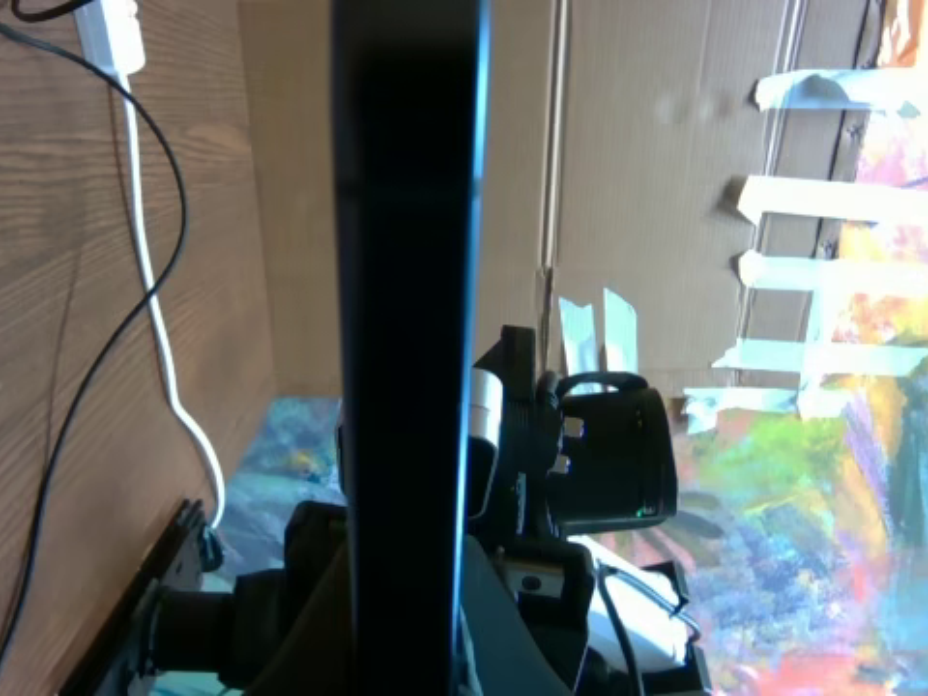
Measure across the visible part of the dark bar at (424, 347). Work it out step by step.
Real size ≈ 1.0 cm
Endpoints: (343, 347), (470, 347)
Apparent size = 470 - 343 = 127 px
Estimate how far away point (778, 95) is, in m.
0.85
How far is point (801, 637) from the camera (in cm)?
118.9
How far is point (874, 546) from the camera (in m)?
1.11
